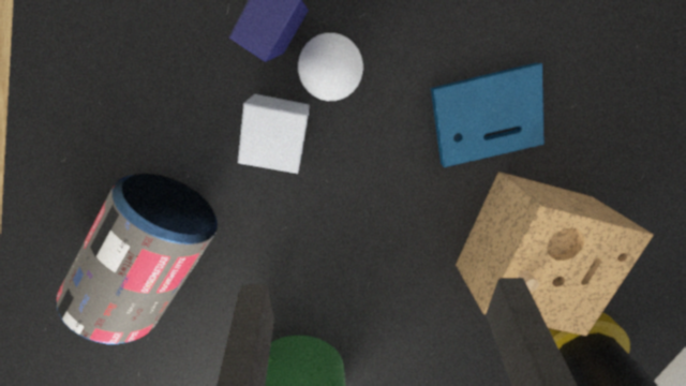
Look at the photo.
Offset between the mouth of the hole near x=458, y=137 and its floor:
0.6 cm
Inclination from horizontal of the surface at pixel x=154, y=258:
19°
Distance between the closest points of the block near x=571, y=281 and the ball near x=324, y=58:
13.9 cm
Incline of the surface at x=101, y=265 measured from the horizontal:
23°
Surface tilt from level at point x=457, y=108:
0°
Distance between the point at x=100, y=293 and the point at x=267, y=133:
15.5 cm
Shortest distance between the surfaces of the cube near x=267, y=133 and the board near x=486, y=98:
9.1 cm
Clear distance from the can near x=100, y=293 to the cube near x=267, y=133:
5.3 cm
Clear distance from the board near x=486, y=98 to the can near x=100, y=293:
18.0 cm
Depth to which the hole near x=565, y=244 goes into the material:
0.8 cm
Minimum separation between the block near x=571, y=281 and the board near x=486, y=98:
1.9 cm
